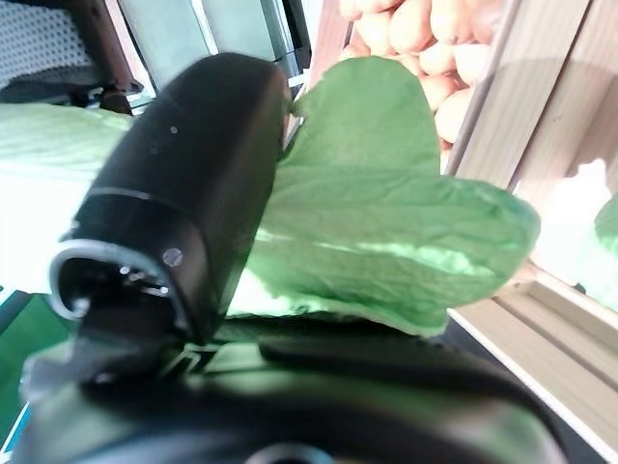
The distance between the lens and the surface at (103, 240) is 48 mm.
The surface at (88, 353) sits 50 mm from the camera.
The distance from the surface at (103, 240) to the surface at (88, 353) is 20 mm.
